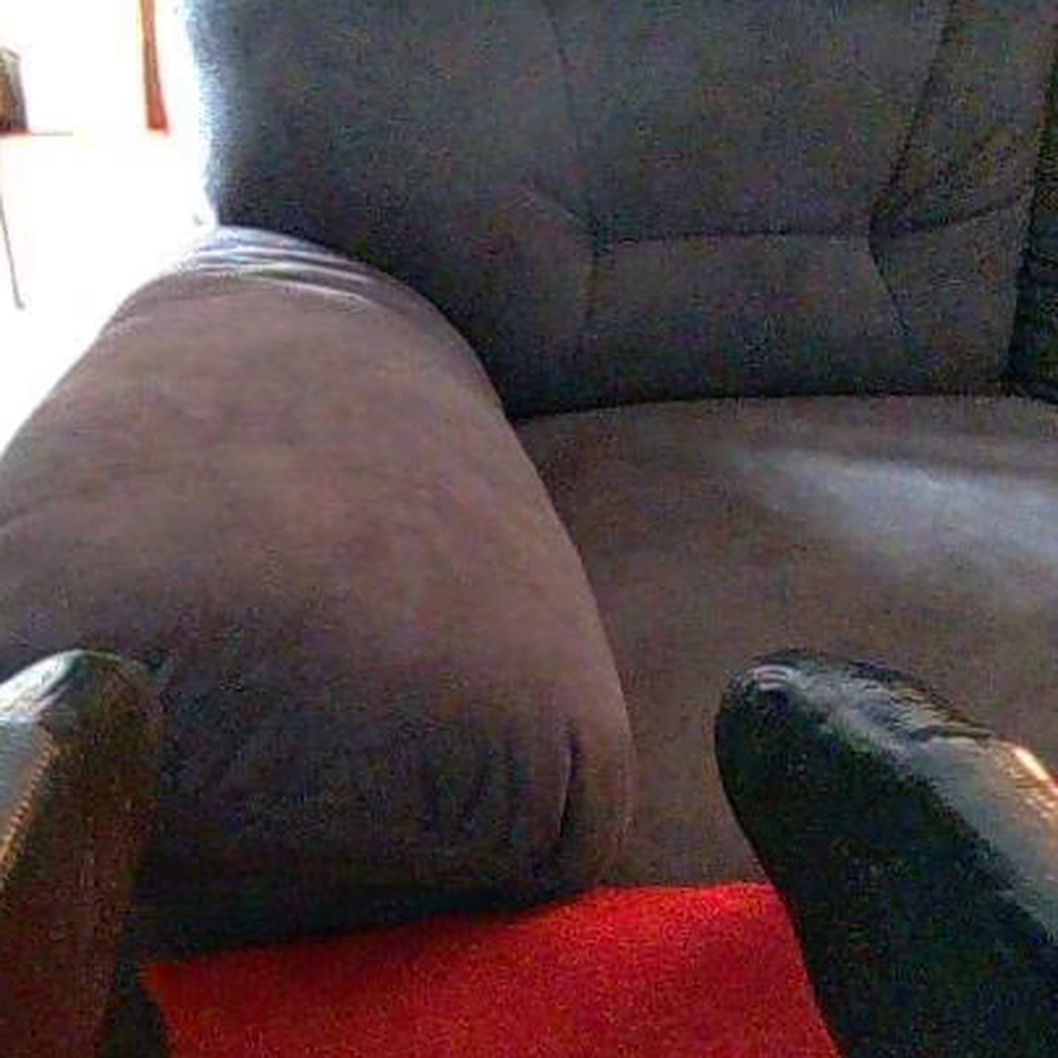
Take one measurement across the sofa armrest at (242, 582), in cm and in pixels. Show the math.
Real span ≈ 28.8 cm
Edges: (41, 411), (591, 880)
Apparent span = √((591 - 41)² + (880 - 411)²) = 723 px
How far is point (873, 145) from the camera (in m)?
0.808
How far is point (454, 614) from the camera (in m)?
0.355
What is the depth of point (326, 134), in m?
0.756
